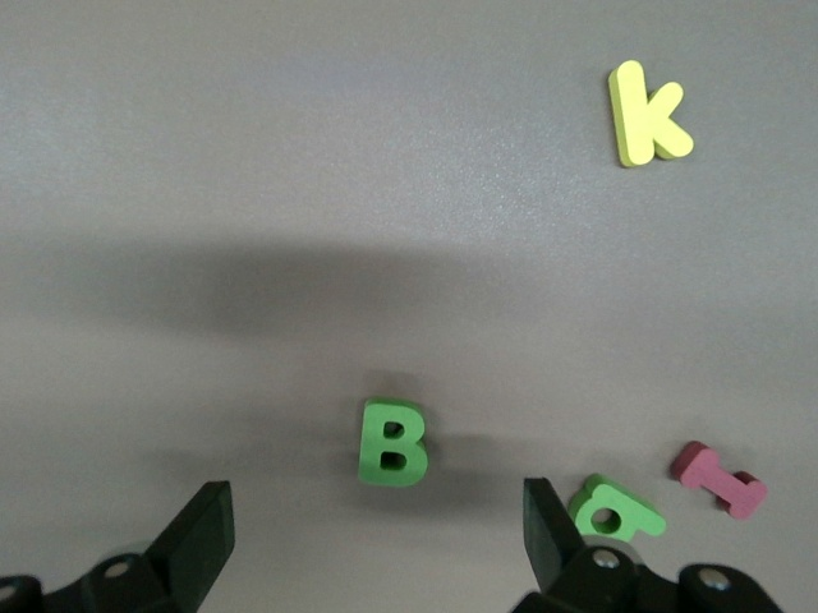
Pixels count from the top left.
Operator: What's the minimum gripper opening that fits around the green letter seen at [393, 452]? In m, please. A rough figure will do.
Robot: 0.02 meters
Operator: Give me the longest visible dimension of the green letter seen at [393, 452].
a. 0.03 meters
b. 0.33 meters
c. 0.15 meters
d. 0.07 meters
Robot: a.
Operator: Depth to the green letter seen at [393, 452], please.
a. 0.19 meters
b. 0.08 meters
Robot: a.
